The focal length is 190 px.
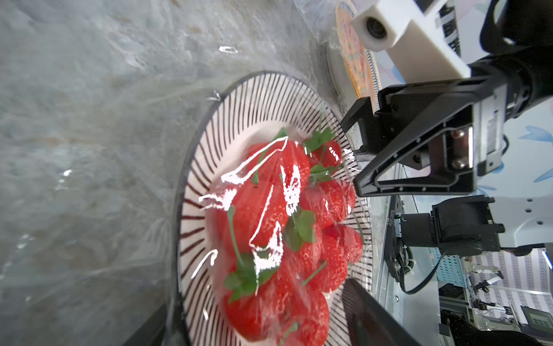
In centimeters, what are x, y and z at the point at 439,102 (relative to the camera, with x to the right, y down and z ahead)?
(11.3, -4.7, 13.1)

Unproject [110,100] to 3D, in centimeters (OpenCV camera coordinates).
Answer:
(-7.6, -3.3, 9.1)

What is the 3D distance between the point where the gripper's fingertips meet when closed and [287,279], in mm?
12

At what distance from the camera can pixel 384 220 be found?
1.248 feet

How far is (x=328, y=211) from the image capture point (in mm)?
140

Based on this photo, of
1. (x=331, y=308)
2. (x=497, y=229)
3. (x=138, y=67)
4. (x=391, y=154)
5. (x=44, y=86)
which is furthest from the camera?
(x=497, y=229)

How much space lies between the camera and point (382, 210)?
1.267 feet

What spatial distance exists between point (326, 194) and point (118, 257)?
0.125 metres

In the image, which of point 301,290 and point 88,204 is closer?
point 88,204

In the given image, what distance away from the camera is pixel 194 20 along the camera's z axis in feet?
0.434

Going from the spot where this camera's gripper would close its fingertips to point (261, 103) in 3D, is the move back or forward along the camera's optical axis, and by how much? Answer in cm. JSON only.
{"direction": "forward", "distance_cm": 5.0}

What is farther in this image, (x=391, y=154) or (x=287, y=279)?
(x=391, y=154)

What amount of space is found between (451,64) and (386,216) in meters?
0.318

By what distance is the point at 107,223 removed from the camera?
83 mm

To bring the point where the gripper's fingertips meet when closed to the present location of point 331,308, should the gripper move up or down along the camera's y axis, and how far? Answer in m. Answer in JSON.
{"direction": "down", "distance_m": 0.048}

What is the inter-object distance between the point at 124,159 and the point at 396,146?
0.161 meters

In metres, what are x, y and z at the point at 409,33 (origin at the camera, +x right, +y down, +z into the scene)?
(0.099, -0.097, 0.140)

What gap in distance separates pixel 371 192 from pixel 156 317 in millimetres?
141

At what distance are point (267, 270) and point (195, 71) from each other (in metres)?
0.122

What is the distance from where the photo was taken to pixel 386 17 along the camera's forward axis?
0.135 meters

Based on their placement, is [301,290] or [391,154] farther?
[391,154]

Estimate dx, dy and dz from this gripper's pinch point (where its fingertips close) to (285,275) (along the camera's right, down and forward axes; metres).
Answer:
(0.007, -0.001, 0.009)

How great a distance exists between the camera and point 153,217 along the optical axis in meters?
0.096

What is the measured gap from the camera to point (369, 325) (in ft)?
0.233

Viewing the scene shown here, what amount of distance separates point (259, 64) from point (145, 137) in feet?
0.392

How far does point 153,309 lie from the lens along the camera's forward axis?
90 mm

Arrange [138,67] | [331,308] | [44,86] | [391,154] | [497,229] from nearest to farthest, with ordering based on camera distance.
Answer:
[44,86]
[138,67]
[391,154]
[331,308]
[497,229]
